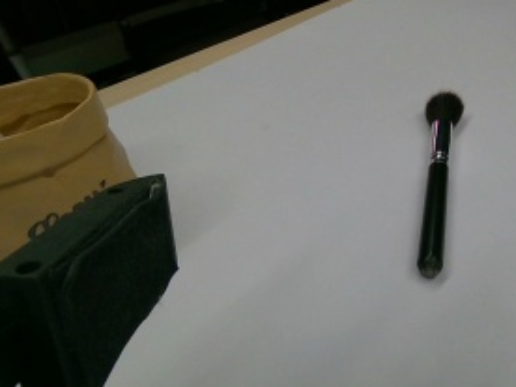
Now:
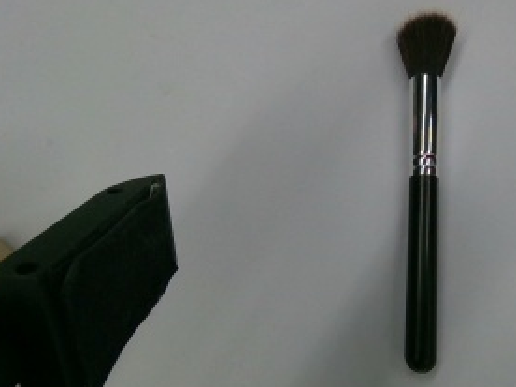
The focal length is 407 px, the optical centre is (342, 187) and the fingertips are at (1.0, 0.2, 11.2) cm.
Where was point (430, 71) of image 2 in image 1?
[445, 118]
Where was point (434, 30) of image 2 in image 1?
[450, 98]
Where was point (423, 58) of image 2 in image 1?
[440, 111]
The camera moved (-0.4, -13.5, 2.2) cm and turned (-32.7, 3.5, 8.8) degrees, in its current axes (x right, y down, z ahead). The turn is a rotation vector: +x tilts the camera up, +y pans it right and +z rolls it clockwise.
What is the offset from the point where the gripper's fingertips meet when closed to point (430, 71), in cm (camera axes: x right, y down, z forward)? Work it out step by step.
Same point in image 1: (445, 118)
Lens distortion: small
Without the rotation = (445, 118) rotated by (32.7, -3.5, -8.8) degrees = (411, -200)
Shift in y = -200 − 71 = -271 px
Pixels from centre = -200 − 187 = -387 px
Depth = (focal length × move down − pixels from centre × move ahead) / shift = (407 × (-13.5) − (-387) × 2.2) / (-271) = (-5494.5 − (-851.4)) / (-271) = -4643.1 / (-271) = 17.1 cm
Right of the camera = (x − centre x) × depth / focal length = (430 − 342) × 17.1 / 407 = 3.7 cm
Down from the camera = (y − centre y) × depth / focal length = (71 − 187) × 17.1 / 407 = -4.9 cm
From the fingertips = (right, down, depth) − fingertips = (3.7, -4.9, 17.1) − (1.0, 0.2, 11.2) = (2.7, -5.1, 5.9) cm
Between the fingers? no
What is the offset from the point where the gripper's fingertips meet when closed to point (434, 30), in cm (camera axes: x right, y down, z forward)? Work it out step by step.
Same point in image 1: (450, 98)
Lens distortion: small
Without the rotation = (450, 98) rotated by (32.7, -3.5, -8.8) degrees = (417, -238)
Shift in y = -238 − 30 = -268 px
Pixels from centre = -238 − 187 = -425 px
Depth = (focal length × move down − pixels from centre × move ahead) / shift = (407 × (-13.5) − (-425) × 2.2) / (-268) = (-5494.5 − (-935)) / (-268) = -4559.5 / (-268) = 17.0 cm
Right of the camera = (x − centre x) × depth / focal length = (434 − 342) × 17.0 / 407 = 3.8 cm
Down from the camera = (y − centre y) × depth / focal length = (30 − 187) × 17.0 / 407 = -6.6 cm
From the fingertips = (right, down, depth) − fingertips = (3.8, -6.6, 17.0) − (1.0, 0.2, 11.2) = (2.8, -6.8, 5.8) cm
Between the fingers? no
